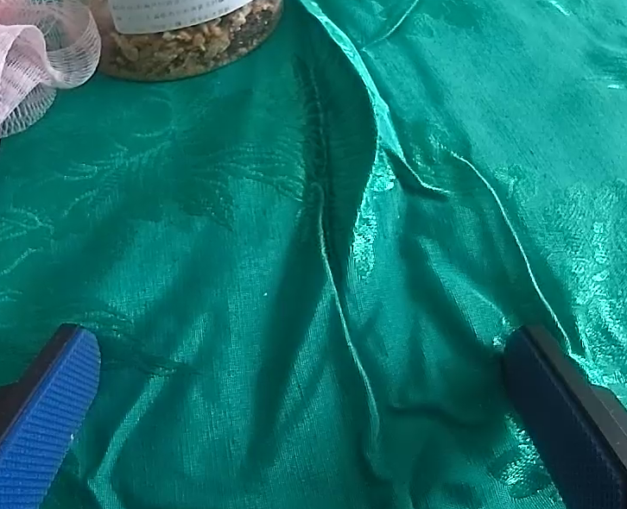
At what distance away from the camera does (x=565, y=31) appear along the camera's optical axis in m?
0.178

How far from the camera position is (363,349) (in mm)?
117

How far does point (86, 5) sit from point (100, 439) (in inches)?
4.69

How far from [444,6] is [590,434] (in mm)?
163

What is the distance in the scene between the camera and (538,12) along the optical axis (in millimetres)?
183

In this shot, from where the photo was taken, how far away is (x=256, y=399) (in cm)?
11.1

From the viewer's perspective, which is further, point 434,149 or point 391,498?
point 434,149

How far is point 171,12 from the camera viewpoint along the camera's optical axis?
0.139 metres

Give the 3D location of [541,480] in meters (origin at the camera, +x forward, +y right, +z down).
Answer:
(0.101, 0.049, 0.050)

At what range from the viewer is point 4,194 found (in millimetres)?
137

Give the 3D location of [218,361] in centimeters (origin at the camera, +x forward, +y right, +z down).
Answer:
(11.6, -2.1, 2.4)

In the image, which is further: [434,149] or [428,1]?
[428,1]

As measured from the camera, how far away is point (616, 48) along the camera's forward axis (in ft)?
0.570

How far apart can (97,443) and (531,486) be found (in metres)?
0.093

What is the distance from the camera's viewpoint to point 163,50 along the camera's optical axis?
0.497 ft

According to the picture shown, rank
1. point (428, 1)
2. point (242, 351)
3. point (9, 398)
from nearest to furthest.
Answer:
point (9, 398) < point (242, 351) < point (428, 1)

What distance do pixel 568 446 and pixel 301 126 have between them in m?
0.109
